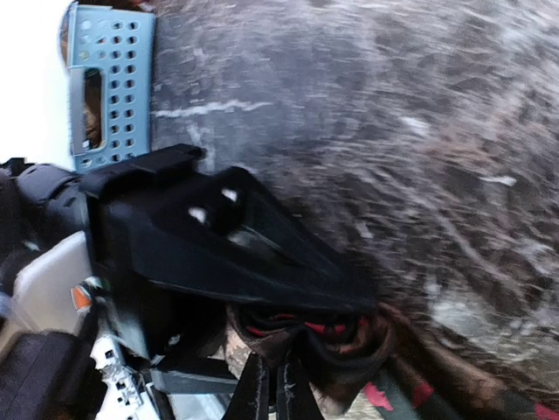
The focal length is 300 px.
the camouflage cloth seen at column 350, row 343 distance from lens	9 cm
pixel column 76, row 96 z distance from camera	22 cm
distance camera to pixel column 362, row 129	10 cm
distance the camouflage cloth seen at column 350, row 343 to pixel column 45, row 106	72 cm
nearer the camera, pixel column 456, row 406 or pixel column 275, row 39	Pixel column 456, row 406
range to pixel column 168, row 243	8 cm
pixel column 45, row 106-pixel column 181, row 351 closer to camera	Pixel column 181, row 351
